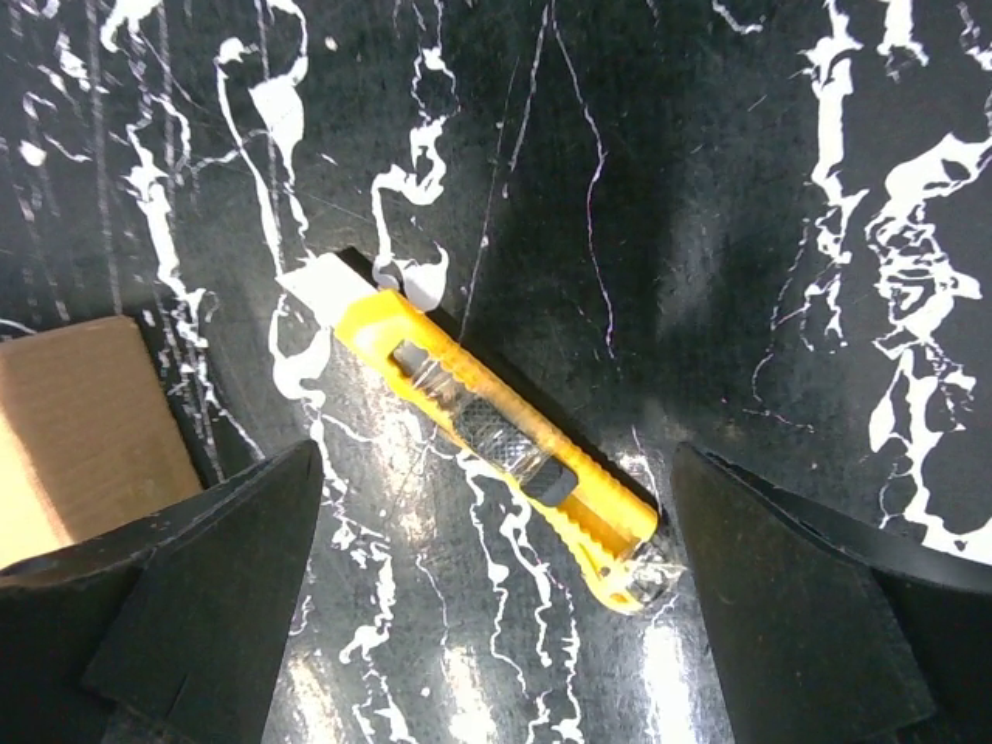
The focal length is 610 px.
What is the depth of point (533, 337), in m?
0.179
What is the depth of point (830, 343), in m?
0.169
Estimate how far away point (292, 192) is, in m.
0.175
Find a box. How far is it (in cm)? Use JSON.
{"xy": [95, 458], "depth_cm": 16.7}
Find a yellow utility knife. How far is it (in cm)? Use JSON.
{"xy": [617, 541], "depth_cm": 18.4}
